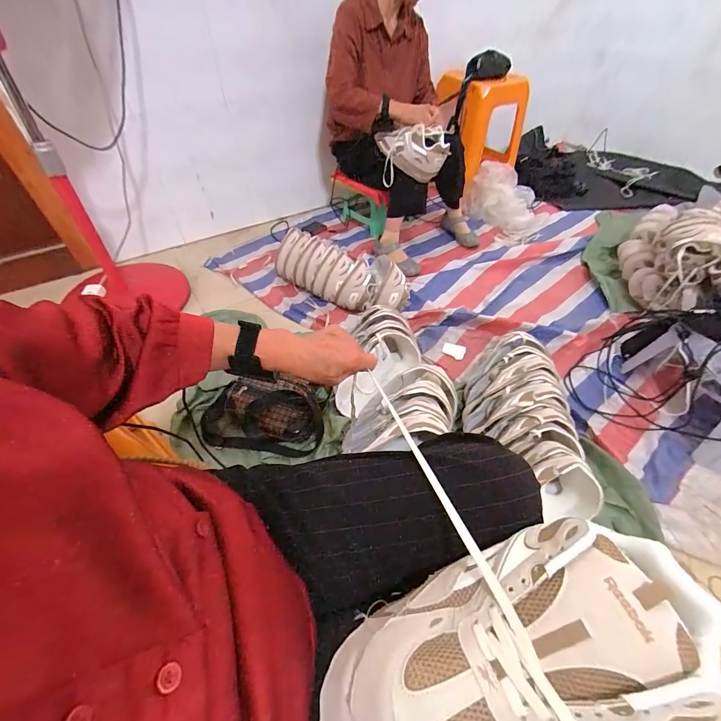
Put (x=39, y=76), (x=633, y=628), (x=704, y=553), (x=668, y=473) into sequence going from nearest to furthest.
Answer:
1. (x=633, y=628)
2. (x=704, y=553)
3. (x=668, y=473)
4. (x=39, y=76)

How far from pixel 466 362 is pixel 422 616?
846mm

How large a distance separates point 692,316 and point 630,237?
58.1cm

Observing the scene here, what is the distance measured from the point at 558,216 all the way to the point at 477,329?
3.368ft

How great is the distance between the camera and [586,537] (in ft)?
0.880

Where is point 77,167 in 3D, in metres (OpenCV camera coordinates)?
(-1.008, -0.686, 1.238)

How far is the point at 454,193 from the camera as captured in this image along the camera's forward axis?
1.386 meters

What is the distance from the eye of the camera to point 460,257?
1461 mm

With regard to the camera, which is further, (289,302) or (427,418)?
(289,302)

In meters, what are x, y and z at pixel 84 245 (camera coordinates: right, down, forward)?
(-1.066, -0.442, 1.341)

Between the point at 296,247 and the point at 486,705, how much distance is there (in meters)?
1.261

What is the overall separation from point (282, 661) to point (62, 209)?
1619mm

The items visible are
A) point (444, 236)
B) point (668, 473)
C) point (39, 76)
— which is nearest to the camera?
point (668, 473)

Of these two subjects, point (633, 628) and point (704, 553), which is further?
point (704, 553)

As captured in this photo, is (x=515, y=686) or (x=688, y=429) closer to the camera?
(x=515, y=686)

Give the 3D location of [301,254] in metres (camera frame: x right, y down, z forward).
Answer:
(-0.216, -0.386, 1.264)

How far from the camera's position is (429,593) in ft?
0.999

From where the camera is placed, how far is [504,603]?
10.32 inches

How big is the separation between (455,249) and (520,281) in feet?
1.073

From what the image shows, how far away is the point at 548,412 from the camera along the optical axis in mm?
749

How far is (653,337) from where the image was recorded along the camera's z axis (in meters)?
0.957

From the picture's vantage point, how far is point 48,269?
873 millimetres

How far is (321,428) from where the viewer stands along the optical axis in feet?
2.735
